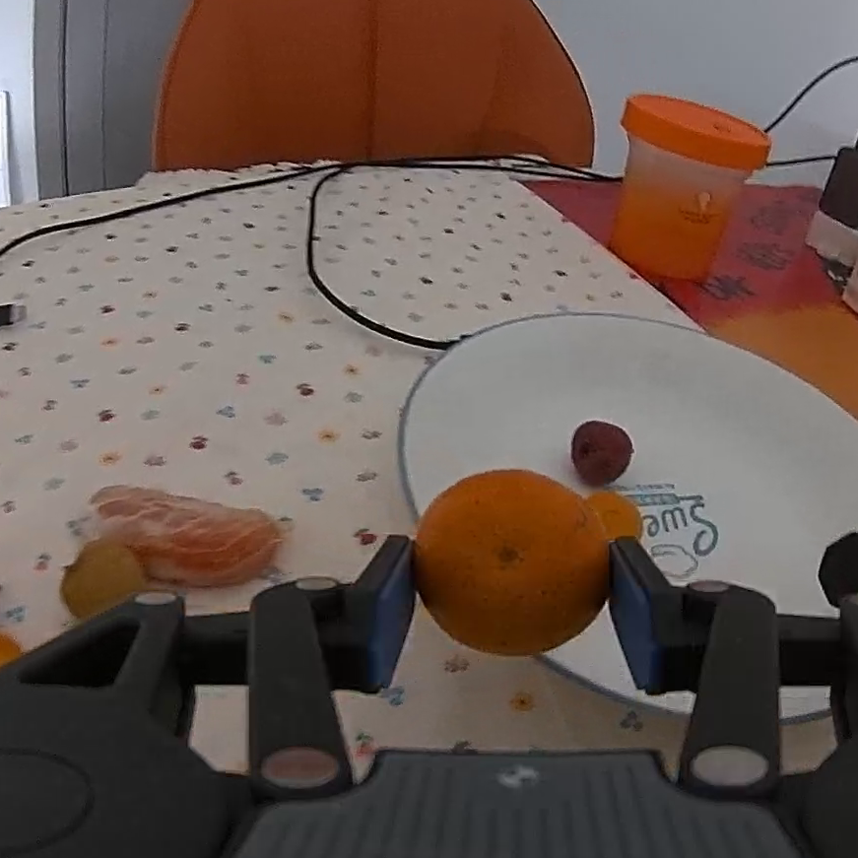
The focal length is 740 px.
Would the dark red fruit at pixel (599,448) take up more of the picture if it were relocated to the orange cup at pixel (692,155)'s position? No
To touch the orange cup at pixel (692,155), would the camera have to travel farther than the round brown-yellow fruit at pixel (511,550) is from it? Yes
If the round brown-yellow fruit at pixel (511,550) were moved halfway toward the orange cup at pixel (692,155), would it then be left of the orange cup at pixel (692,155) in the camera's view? Yes
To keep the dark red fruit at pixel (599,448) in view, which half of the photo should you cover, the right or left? Left
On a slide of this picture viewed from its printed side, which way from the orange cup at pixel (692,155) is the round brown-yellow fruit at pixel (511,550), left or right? Left
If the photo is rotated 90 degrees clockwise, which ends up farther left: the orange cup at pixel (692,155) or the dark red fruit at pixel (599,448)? The dark red fruit
